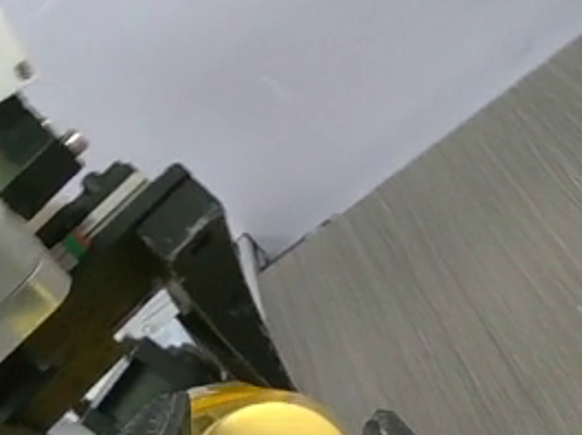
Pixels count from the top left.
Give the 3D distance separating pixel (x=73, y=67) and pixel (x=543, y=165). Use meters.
0.405 m
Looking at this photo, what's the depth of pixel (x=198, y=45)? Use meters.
0.767 m
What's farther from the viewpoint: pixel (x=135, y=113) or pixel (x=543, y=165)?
pixel (x=135, y=113)
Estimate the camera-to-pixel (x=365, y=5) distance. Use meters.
0.769 m
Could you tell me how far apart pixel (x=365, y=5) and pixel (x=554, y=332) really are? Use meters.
0.364 m
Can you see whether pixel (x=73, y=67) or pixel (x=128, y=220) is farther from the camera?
pixel (x=73, y=67)
